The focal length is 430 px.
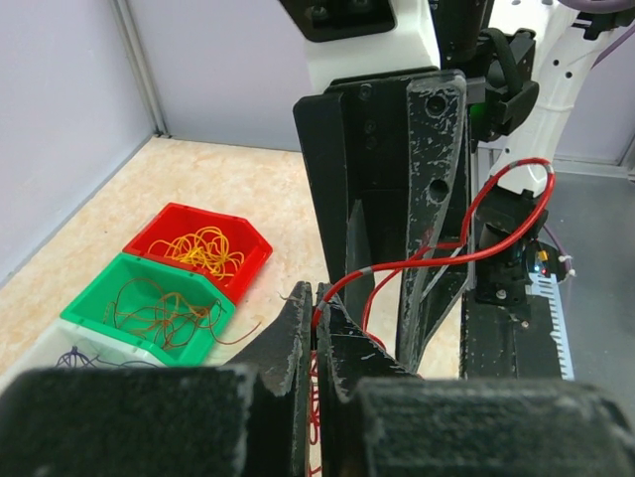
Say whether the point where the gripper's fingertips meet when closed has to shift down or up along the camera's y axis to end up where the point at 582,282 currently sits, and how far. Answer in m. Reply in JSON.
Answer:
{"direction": "down", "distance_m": 0.046}

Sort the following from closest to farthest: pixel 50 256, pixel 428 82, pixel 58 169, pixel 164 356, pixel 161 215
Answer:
pixel 428 82 < pixel 164 356 < pixel 161 215 < pixel 50 256 < pixel 58 169

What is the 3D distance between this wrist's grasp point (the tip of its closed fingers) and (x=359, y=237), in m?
0.057

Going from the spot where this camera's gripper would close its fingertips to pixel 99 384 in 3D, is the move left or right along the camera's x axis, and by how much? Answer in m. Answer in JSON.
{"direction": "left", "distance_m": 0.016}

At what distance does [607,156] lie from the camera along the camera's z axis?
2.713 ft

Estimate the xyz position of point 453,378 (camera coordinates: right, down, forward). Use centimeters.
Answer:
(2.3, 2.3, 7.1)

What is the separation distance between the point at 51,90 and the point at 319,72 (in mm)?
750

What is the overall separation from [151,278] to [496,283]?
0.494 m

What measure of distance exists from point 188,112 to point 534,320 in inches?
33.31

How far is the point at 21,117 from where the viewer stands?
0.697 meters

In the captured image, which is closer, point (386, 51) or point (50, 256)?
point (386, 51)

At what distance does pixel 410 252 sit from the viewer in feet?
0.568

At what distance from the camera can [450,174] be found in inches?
6.67

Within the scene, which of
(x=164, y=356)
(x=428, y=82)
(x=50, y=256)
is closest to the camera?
(x=428, y=82)

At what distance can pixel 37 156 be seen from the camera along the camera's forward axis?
0.738 metres

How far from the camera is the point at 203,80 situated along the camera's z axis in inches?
37.13

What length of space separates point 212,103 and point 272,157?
208 mm

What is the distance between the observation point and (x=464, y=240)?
0.666 ft

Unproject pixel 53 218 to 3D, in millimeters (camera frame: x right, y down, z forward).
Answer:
(-490, -38, 784)

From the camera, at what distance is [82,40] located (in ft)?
2.617

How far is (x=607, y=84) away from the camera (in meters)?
0.743

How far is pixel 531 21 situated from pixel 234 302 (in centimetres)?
46.2

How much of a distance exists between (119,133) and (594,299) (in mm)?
942

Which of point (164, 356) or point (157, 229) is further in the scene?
point (157, 229)

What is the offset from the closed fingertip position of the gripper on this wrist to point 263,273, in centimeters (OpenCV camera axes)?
(-8.4, 3.6, 52.5)

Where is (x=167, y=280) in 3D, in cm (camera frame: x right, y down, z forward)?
(-20.8, 5.8, 59.0)
